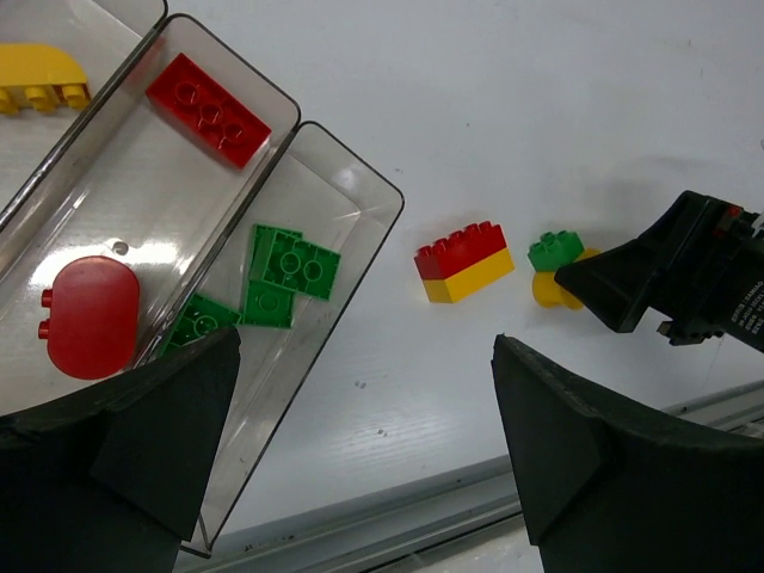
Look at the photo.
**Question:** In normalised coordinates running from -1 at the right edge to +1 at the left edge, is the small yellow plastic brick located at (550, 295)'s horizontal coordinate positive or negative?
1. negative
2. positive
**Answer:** 1. negative

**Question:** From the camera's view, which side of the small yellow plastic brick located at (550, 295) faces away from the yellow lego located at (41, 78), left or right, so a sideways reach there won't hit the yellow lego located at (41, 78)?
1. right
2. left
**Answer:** 1. right

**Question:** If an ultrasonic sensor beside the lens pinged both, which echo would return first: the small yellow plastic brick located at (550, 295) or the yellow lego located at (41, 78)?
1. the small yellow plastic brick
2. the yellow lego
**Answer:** 2. the yellow lego

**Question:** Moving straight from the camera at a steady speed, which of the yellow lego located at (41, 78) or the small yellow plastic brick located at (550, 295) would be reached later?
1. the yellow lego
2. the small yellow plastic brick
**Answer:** 2. the small yellow plastic brick

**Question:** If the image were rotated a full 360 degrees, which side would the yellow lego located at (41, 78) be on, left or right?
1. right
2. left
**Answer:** 2. left

